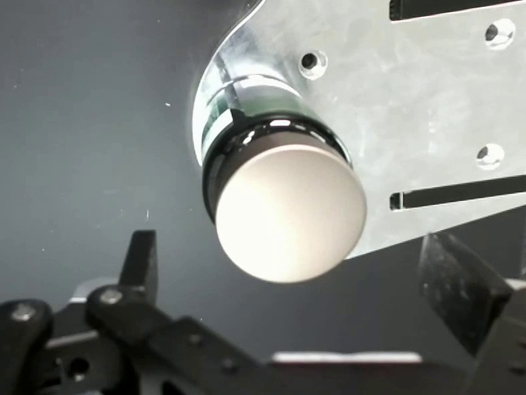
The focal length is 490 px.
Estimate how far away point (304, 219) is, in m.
0.175
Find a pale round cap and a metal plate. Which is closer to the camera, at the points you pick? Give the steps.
Pale round cap: pixel (291, 212), depth ≈ 17.4 cm
Metal plate: pixel (421, 96), depth ≈ 27.6 cm
Depths: 17.4 < 27.6
Closer to the camera: pale round cap
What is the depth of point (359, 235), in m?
0.178
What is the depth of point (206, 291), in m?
0.353
